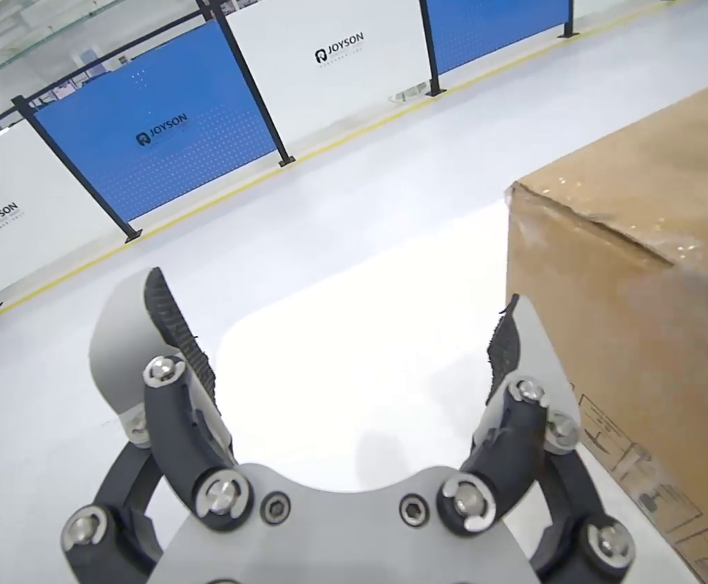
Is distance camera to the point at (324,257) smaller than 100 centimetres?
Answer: no
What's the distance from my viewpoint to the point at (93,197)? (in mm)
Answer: 2289 millimetres
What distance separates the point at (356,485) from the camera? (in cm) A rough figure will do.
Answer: 88 centimetres
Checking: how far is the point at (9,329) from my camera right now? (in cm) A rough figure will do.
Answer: 211 centimetres
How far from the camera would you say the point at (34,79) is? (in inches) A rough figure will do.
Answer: 269 inches
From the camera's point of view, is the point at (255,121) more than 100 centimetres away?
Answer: yes
